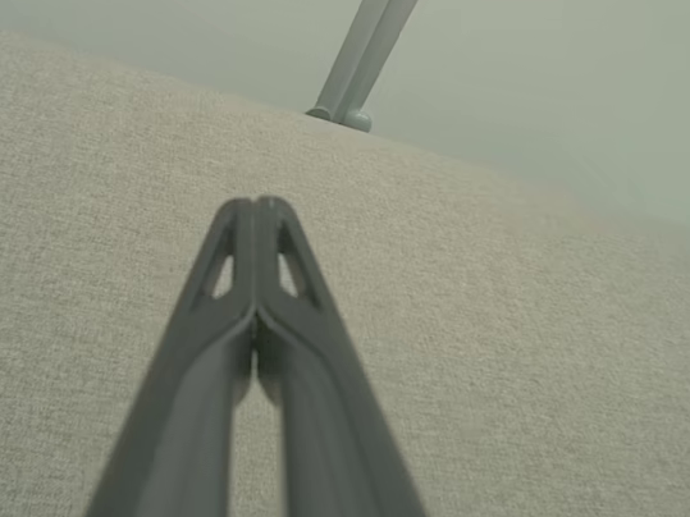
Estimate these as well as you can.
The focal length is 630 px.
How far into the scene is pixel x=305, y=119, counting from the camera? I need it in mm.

The depth is 463 mm.

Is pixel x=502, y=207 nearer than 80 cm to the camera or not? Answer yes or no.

yes

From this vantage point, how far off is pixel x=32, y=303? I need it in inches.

The camera is 9.2 in from pixel x=32, y=303.

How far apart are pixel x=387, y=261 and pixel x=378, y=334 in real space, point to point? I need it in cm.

5.7 cm or so.

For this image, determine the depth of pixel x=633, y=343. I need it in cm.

Depth: 40.1 cm.

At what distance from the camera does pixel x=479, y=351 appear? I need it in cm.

Roughly 33.1 cm.

